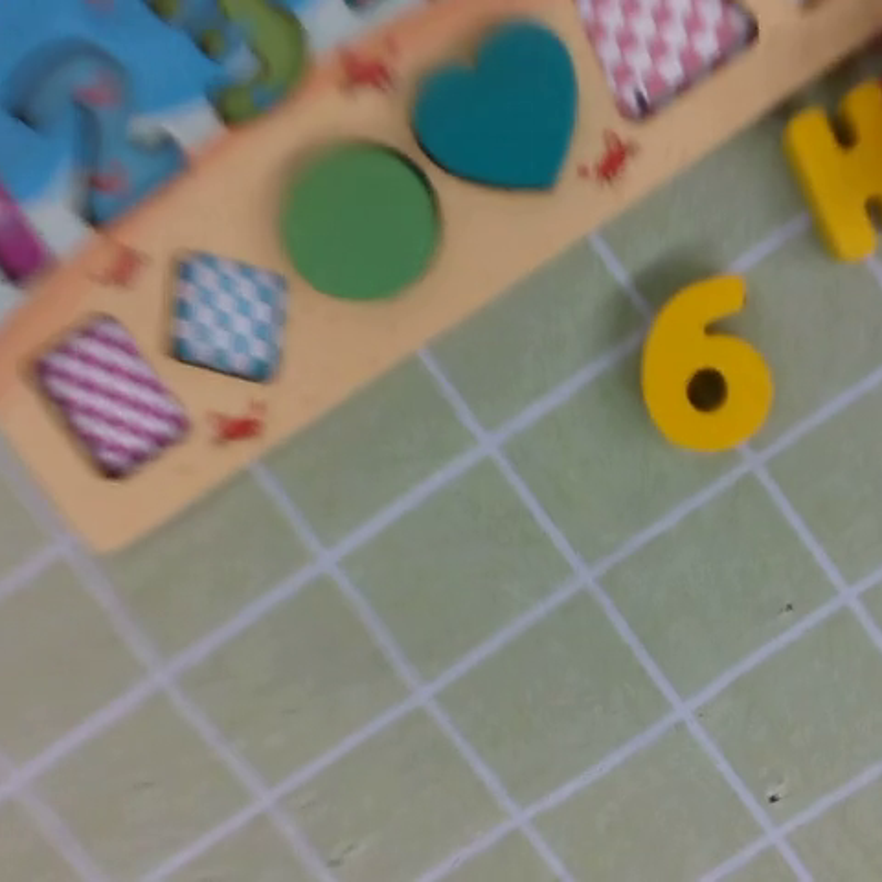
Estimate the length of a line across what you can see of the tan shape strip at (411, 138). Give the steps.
Actual span ≈ 6.2 cm
Edge pixels: (348, 46), (509, 283)
Span in pixels = √((509 - 348)² + (283 - 46)²) = 287 px
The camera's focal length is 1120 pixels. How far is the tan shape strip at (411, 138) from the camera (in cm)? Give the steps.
Distance from the camera = focal length × actual span / span in pixels = 1120 × 6.2 / 287 = 24.2 cm
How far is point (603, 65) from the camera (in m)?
0.24
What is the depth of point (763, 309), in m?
0.25
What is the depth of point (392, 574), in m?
0.26
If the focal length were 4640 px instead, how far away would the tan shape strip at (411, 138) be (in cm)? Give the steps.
Distance from the camera = focal length × actual span / span in pixels = 4640 × 6.2 / 287 = 100.2 cm
